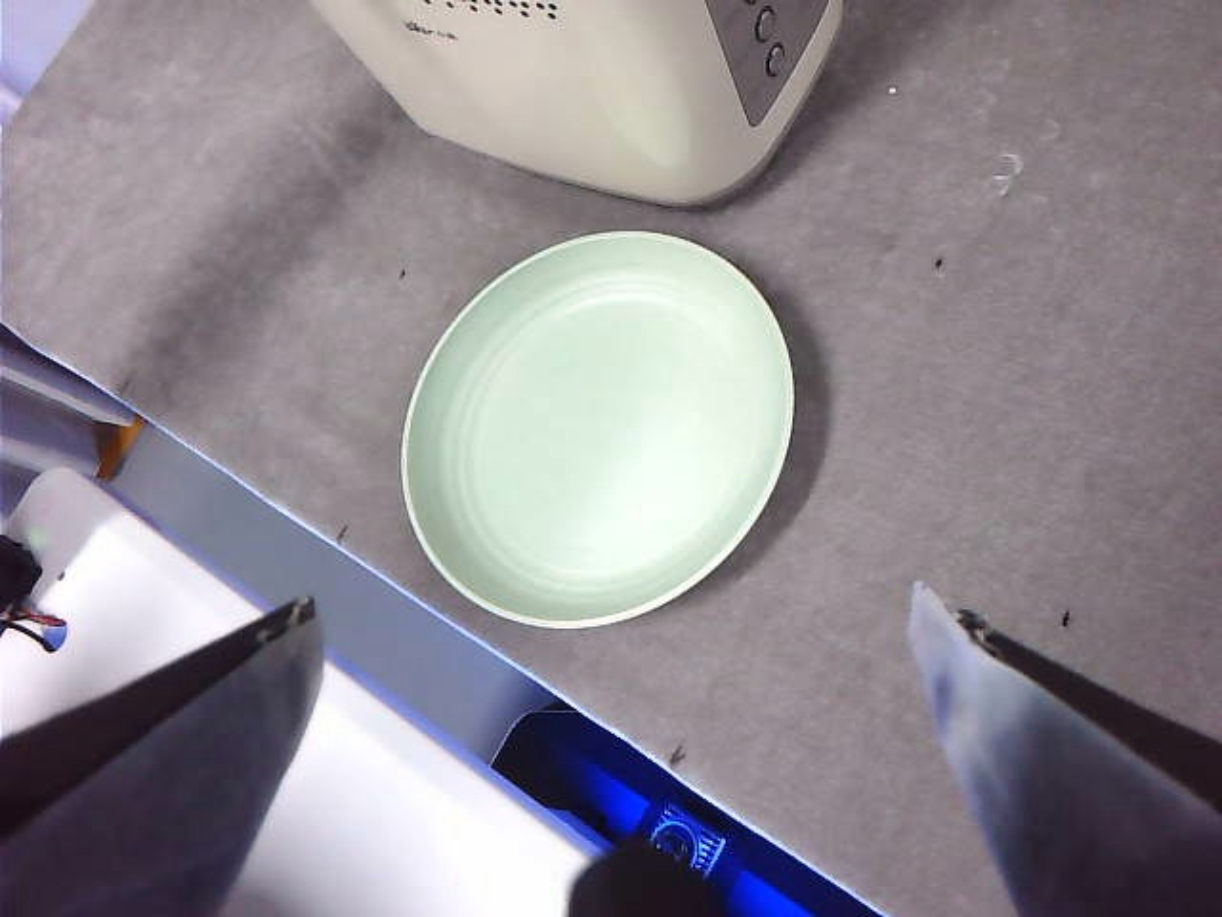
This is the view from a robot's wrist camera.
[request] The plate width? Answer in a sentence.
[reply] I'd say 19.7 centimeters.
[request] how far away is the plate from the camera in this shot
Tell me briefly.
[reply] Approximately 42.6 centimeters.
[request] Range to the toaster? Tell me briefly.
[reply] About 35.8 centimeters.
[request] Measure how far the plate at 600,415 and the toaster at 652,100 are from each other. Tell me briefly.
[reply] Around 14.6 centimeters, point to point.
